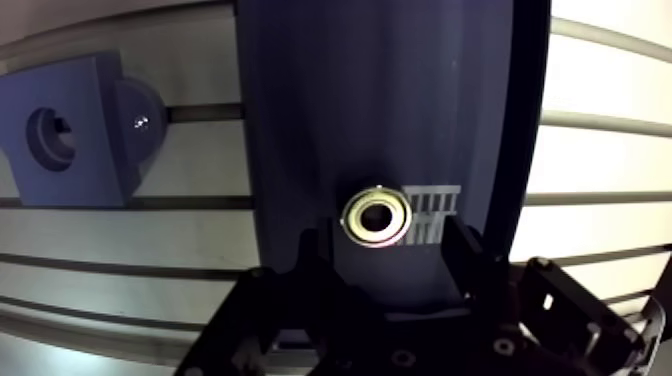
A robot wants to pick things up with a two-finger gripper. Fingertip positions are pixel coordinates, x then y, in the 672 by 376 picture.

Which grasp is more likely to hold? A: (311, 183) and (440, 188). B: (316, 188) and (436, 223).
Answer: B

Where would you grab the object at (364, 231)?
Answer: [[317, 216], [431, 211]]

